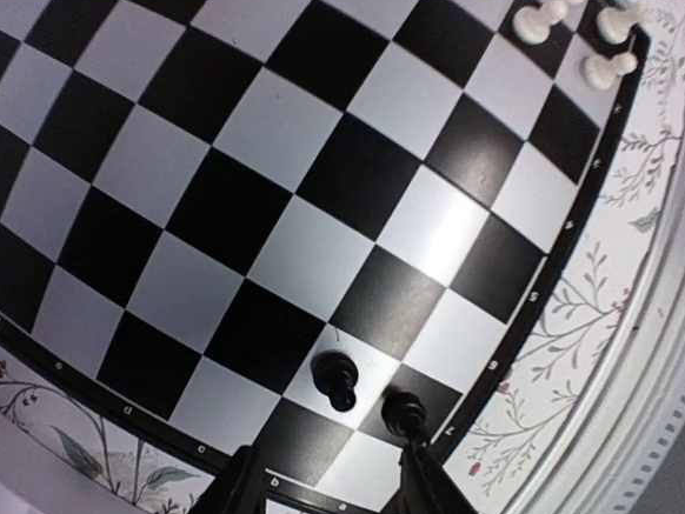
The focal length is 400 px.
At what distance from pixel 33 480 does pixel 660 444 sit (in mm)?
363

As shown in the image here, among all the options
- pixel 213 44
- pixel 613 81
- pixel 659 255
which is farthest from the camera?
pixel 659 255

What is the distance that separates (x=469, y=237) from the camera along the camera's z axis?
0.139m

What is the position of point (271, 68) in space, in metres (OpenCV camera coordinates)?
(-0.023, -0.062, 0.122)

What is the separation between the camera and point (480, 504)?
0.578 feet

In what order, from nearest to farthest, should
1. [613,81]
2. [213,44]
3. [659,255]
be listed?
[213,44]
[613,81]
[659,255]

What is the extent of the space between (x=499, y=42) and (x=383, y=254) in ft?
0.311

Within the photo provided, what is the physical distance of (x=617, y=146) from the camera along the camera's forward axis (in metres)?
0.147

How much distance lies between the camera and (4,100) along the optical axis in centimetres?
10.6

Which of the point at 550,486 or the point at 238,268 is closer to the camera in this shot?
the point at 238,268

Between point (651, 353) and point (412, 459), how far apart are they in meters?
0.192

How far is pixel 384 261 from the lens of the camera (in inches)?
5.32

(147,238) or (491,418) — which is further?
(491,418)

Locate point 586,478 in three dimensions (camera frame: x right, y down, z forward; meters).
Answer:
(0.149, 0.134, 0.188)

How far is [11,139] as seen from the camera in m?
0.109

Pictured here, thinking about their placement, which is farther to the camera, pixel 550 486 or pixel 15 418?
pixel 550 486

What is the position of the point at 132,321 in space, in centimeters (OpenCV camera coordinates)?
(-7.2, 2.2, 12.4)

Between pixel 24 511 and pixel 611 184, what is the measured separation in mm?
352

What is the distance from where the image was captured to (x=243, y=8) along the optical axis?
0.117 m

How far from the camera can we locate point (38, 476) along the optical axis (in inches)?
4.77

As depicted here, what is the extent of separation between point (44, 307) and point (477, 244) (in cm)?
16.1

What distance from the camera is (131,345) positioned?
4.91 inches

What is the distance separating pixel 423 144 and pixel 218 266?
0.263 ft
